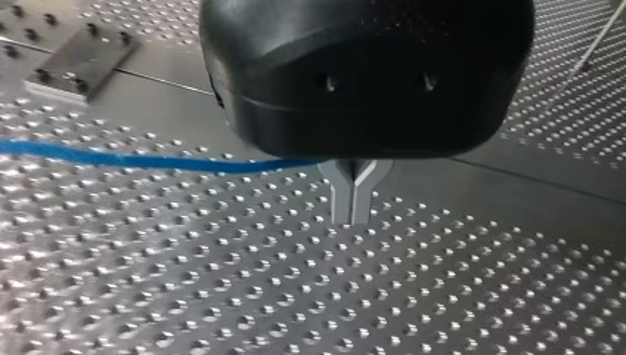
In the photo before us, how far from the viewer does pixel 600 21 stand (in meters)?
0.741

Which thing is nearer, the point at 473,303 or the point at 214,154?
the point at 473,303

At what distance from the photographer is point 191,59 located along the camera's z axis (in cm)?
42.3

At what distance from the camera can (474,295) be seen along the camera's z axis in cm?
31.0

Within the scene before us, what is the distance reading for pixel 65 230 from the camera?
27.6cm

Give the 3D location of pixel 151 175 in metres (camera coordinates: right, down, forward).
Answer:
(-0.118, -0.012, 0.320)

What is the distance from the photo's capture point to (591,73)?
596mm

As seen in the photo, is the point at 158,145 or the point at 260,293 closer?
the point at 260,293

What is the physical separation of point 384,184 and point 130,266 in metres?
0.200

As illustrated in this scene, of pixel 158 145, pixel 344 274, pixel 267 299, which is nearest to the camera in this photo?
pixel 267 299

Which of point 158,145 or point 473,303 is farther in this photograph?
point 158,145

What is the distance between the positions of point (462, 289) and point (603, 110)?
1.188 ft

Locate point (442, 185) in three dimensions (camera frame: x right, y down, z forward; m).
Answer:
(0.105, -0.005, 0.381)

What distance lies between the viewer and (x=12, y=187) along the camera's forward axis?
0.289 meters

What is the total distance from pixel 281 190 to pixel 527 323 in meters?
0.195

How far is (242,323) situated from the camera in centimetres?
26.1

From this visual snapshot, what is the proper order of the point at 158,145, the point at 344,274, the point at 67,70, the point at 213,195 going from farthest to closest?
the point at 67,70 → the point at 158,145 → the point at 213,195 → the point at 344,274

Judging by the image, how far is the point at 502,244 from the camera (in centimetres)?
34.9

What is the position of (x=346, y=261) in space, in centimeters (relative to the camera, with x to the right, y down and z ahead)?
(1.9, 4.7, 30.6)

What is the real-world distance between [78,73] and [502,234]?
36.8 centimetres

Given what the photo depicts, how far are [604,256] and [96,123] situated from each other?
0.417 metres

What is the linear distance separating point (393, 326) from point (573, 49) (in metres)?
0.551

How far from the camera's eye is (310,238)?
1.030 ft
